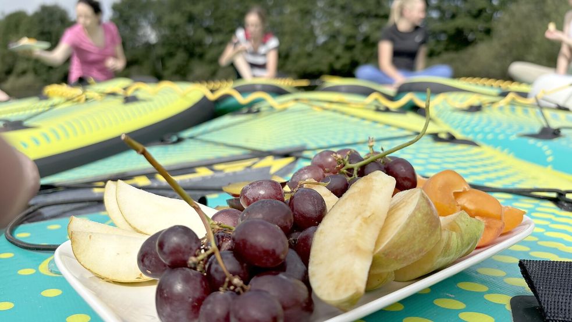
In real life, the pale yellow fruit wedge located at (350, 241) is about 6.4 cm long.
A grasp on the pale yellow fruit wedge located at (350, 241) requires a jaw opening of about 2.7 cm.
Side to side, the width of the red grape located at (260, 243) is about 2.0 cm.
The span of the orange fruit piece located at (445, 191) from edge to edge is 2.7 cm.
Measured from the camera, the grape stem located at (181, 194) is 30.9 cm away.
